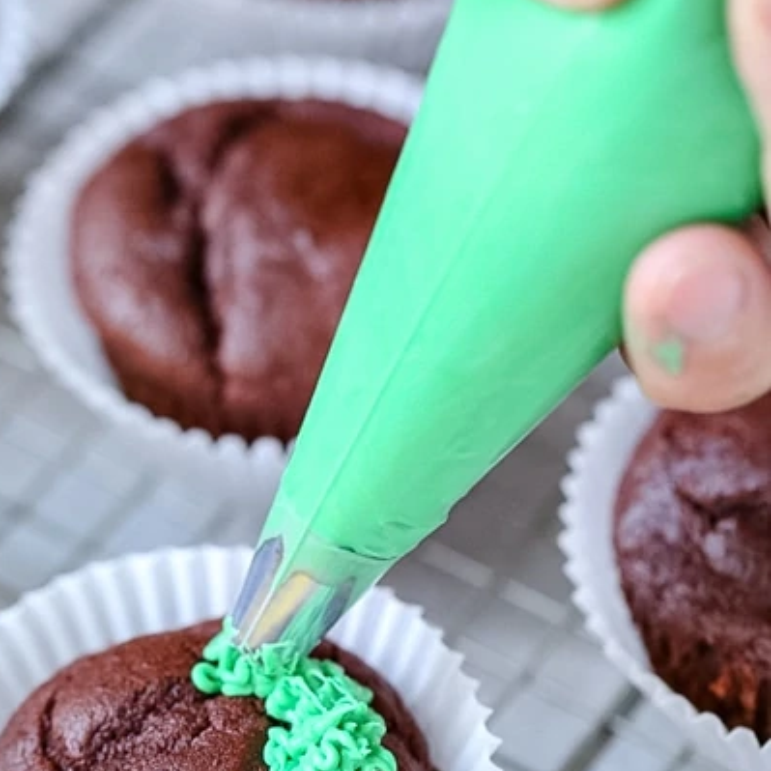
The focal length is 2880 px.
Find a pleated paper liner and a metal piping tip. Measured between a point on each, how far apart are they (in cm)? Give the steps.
Pleated paper liner: pixel (169, 609), depth ≈ 37.8 cm
Metal piping tip: pixel (285, 603), depth ≈ 32.7 cm
Gap in the image plane ≈ 1.5 cm
Depth gap = 37.8 - 32.7 = 5.1 cm
Total distance = √(gap in the image plane² + depth gap²) = √(1.5² + 5.1²) = 5.3 cm
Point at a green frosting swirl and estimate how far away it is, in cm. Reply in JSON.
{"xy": [310, 729], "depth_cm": 33.5}
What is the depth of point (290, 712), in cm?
33.8
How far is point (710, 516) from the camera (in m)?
0.370
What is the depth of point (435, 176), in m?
0.279
